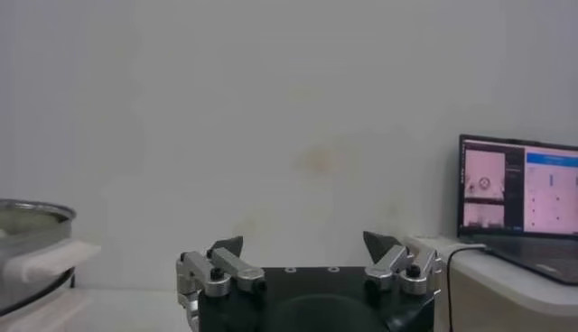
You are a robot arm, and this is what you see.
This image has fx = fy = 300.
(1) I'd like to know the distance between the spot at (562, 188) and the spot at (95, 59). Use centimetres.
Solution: About 114.1 cm
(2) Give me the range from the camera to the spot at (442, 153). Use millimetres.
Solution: About 735 mm
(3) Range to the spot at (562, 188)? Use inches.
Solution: About 28.8 in
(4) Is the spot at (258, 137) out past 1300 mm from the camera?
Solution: No
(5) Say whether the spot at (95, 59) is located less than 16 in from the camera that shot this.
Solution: No
